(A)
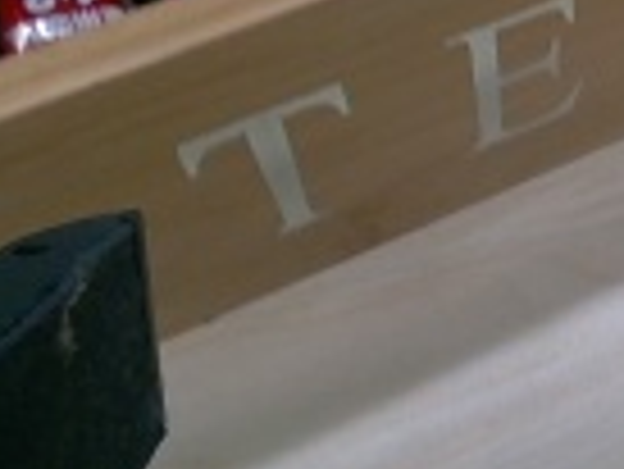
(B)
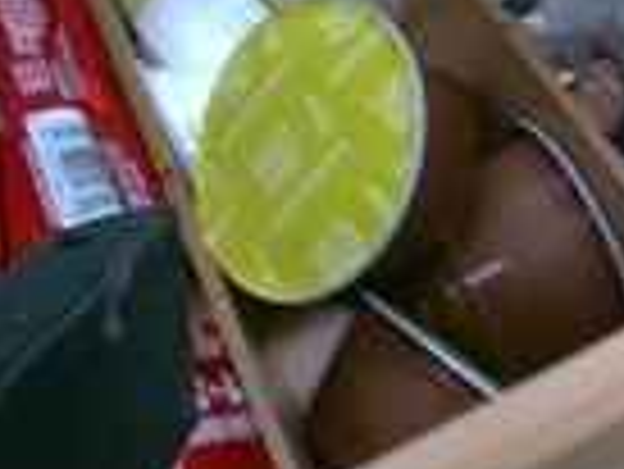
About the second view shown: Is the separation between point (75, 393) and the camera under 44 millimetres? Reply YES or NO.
NO.
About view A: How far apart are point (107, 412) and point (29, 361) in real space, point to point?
Approximately 12 millimetres.
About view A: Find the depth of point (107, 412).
88 millimetres.
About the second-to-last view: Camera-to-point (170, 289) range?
It's about 209 millimetres away.
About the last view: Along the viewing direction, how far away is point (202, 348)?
194 millimetres.
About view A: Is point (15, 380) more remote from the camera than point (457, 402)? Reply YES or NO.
NO.
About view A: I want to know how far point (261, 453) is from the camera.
It's roughly 201 millimetres from the lens.
